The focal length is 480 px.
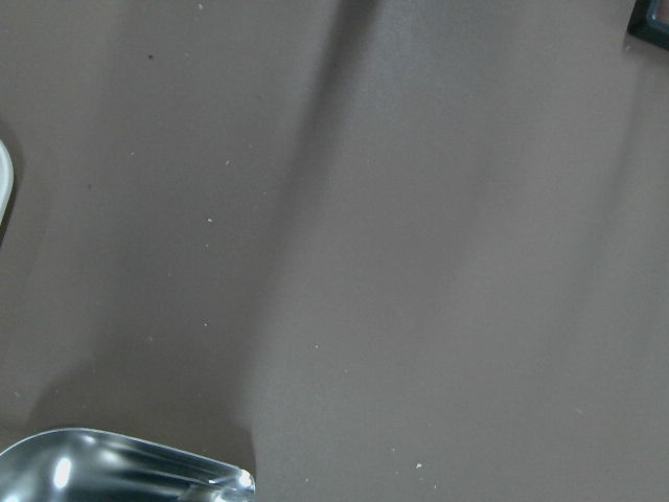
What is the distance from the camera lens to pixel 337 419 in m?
0.305

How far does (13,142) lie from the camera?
0.291m

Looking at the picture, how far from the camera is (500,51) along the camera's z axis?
12.14 inches

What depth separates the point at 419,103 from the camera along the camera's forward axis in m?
0.306

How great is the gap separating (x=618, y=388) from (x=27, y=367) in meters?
0.374

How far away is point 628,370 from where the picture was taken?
0.316 meters

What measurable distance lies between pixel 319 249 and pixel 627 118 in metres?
0.218

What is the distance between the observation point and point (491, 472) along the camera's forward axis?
311mm

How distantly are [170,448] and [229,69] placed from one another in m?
0.230

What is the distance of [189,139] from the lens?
0.297 metres

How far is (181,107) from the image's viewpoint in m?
0.297

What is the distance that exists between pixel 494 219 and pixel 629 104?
117mm

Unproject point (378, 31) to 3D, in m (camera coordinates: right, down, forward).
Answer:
(0.027, -0.137, 0.304)

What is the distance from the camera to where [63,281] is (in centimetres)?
29.4

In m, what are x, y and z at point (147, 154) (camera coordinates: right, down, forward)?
(-0.115, -0.058, 0.296)

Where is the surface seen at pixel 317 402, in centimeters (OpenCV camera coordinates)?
(-1.2, 9.6, 30.4)

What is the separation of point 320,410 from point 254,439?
4.5 centimetres

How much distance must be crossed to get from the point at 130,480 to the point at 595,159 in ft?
1.143
